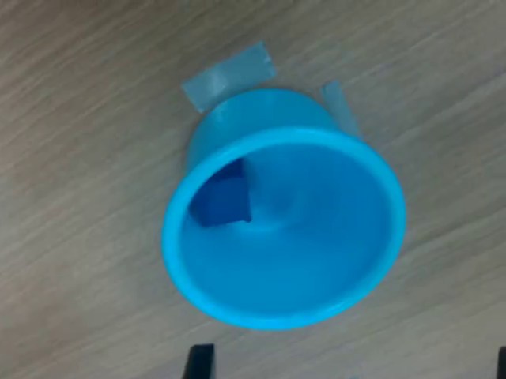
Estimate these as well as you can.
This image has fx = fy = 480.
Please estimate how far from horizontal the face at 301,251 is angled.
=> approximately 89°
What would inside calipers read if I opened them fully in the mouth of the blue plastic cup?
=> approximately 9 centimeters
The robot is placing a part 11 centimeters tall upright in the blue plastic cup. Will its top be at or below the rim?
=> no
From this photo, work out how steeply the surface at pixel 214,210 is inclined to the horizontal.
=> approximately 8°
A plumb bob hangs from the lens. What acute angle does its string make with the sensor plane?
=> approximately 59°
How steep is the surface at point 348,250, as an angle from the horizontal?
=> approximately 86°
